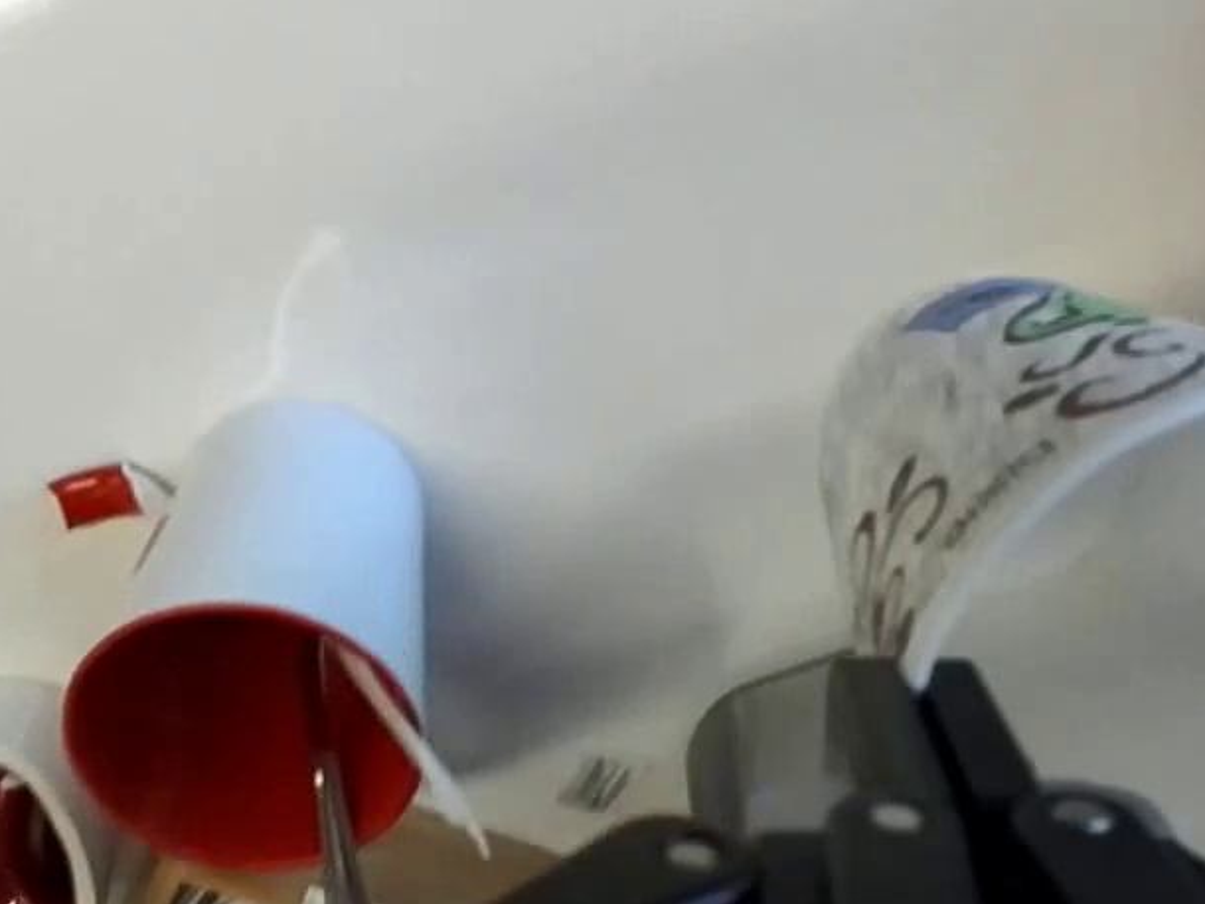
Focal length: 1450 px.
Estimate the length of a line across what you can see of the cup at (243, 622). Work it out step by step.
True size ≈ 13.3 cm
Opposite edges: (243, 409), (243, 869)
Size in pixels = 869 - 409 = 460 px
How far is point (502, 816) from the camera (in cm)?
54.6
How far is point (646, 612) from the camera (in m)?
0.486
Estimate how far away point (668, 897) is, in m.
0.114
